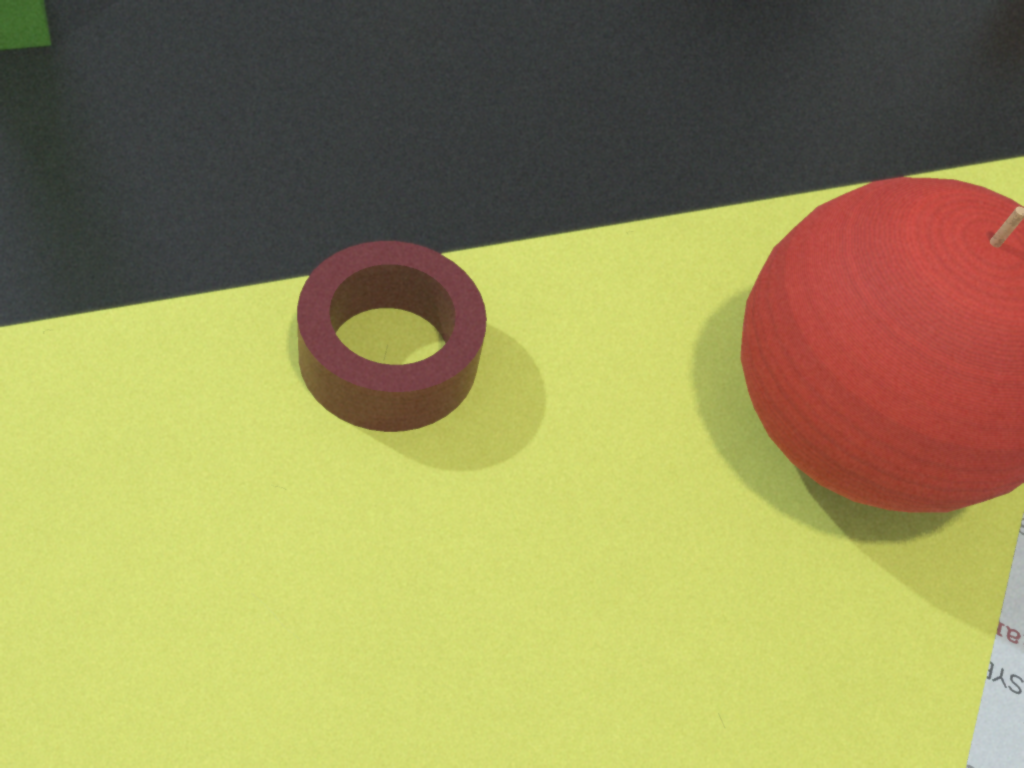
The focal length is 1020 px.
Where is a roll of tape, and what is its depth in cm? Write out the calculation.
Location: (394, 288)
Opposite edges: (392, 241), (392, 431)
Size in the image = 431 - 241 = 190 px
Physical size: about 5.1 cm
Distance from the camera = focal length * physical size / size in the image = 1020 * 5.1 / 190 = 27.4 cm
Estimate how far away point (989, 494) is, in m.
0.235
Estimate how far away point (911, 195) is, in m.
0.234
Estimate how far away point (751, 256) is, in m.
0.316
